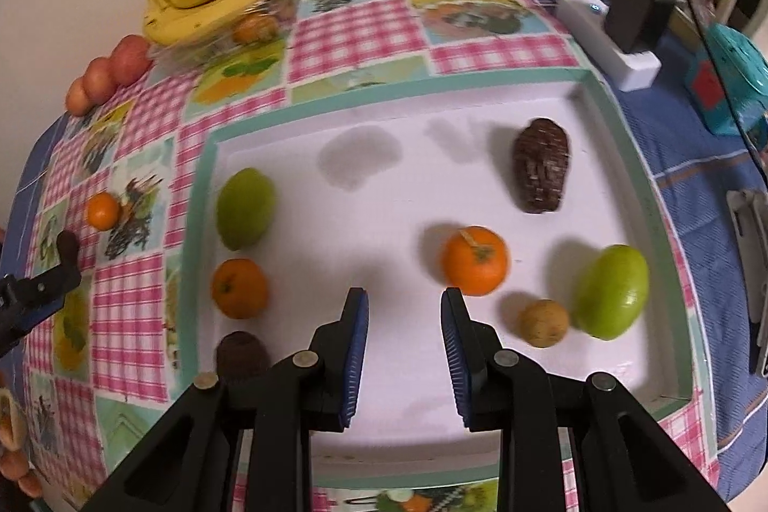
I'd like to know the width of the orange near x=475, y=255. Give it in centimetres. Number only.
3.3
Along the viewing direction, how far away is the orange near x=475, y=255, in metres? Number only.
0.152
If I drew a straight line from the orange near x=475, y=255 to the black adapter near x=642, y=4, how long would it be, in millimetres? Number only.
228
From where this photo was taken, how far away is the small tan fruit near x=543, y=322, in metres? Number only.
0.143
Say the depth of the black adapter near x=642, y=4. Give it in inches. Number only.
6.2
